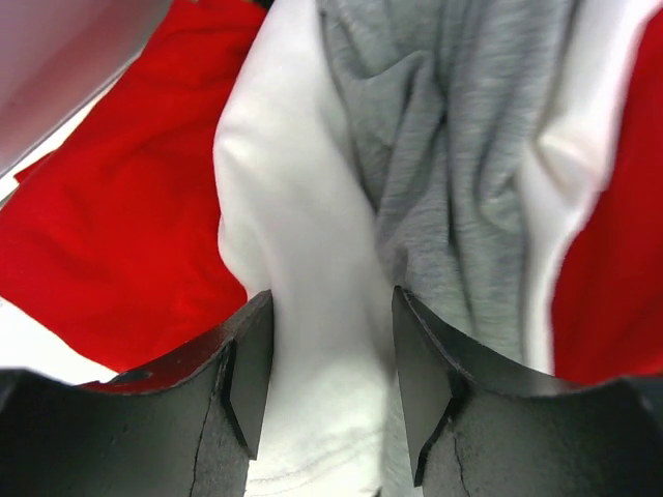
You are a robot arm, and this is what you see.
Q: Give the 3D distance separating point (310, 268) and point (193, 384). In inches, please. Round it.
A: about 3in
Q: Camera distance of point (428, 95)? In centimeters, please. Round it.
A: about 16cm
